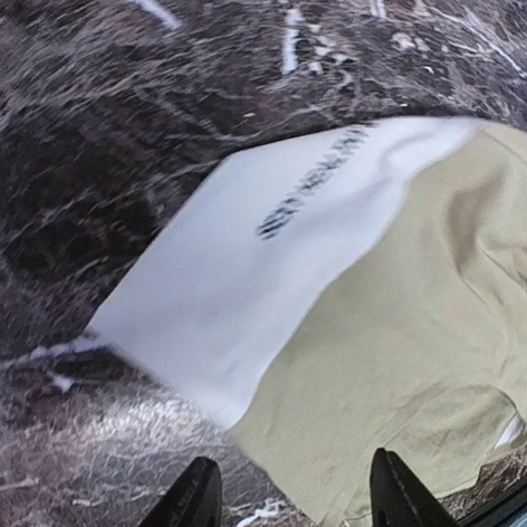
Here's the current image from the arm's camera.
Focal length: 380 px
Q1. In this picture, the cloth at (360, 318) is left of the gripper or right?
A1. From the hand's current position, the cloth at (360, 318) is to the right.

Q2. Along the line the hand is pointing, how far ahead of the fingertips does the cloth at (360, 318) lie?
A2. The gripper's remaining advance to be level with the cloth at (360, 318) is 9.4 cm.

